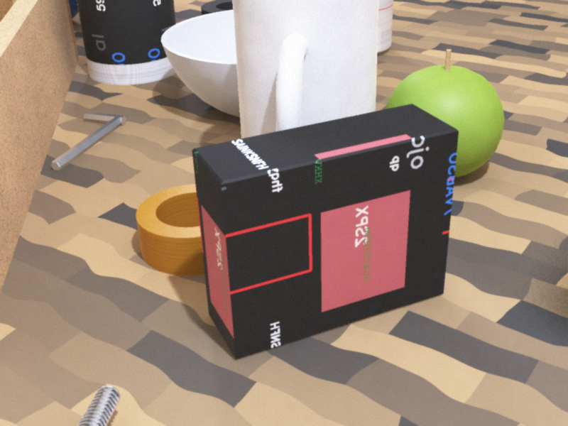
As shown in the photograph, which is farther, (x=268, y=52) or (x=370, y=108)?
(x=370, y=108)

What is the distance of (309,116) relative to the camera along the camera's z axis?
12.80 inches

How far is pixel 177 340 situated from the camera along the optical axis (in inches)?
10.77

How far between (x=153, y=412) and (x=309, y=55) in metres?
0.161

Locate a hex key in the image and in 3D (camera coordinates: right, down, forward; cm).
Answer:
(91, 138), at (-11.4, -4.4, 43.2)

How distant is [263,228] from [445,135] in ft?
0.240

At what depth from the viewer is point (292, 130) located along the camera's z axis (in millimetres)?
261

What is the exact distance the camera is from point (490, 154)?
1.196 ft

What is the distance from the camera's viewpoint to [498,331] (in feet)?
0.893

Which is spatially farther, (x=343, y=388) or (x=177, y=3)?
(x=177, y=3)

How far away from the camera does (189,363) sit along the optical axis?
0.860 feet

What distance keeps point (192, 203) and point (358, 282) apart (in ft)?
0.339

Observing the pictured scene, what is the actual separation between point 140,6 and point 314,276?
0.317 metres

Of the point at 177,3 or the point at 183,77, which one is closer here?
the point at 183,77

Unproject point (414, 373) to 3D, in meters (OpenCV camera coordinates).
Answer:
(0.046, 0.056, 0.254)

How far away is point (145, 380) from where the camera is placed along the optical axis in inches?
10.04

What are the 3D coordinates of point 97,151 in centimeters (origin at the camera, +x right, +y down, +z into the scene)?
(-11.0, -3.6, 42.7)

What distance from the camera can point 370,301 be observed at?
27.7 cm
